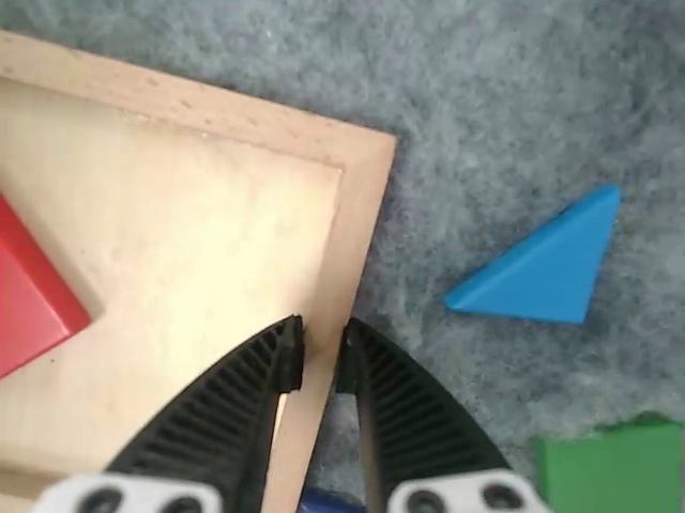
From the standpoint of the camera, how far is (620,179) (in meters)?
0.125

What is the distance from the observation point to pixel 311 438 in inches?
4.99

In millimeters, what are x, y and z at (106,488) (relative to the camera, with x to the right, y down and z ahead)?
(-35, 33, 69)

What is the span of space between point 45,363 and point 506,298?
122mm

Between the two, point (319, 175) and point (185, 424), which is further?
point (319, 175)

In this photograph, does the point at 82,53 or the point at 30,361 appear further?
the point at 30,361

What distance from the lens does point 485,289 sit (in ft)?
0.397

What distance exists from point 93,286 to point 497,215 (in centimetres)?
10.5

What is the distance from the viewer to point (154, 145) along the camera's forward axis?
0.116 metres

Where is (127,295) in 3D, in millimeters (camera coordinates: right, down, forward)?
(-58, 10, 124)

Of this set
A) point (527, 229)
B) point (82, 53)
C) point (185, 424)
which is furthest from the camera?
point (527, 229)

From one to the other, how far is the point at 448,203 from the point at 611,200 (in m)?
0.038

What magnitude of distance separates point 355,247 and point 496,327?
0.047 meters

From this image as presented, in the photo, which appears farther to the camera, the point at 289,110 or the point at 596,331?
the point at 596,331

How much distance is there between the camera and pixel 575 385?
135mm

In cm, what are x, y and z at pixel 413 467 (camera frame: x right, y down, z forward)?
(1.0, 3.4, 7.7)

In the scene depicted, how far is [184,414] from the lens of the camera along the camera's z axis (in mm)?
86

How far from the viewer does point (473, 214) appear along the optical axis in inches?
4.93

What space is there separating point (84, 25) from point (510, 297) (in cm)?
12.2

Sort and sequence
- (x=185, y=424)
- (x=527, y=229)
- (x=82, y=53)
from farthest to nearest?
(x=527, y=229) > (x=82, y=53) > (x=185, y=424)

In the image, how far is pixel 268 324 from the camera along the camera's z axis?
127 millimetres

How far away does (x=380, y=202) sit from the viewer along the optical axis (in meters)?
0.113

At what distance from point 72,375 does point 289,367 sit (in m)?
0.066
